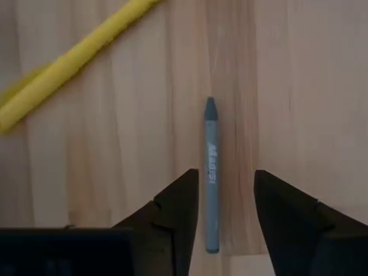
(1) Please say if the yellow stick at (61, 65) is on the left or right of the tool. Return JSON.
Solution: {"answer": "left"}
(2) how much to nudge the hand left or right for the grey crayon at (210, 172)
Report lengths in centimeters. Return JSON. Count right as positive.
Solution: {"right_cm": -0.9}
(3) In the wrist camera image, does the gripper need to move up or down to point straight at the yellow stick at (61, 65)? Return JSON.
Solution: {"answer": "up"}
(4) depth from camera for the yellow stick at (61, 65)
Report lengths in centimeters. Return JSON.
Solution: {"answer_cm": 14.0}
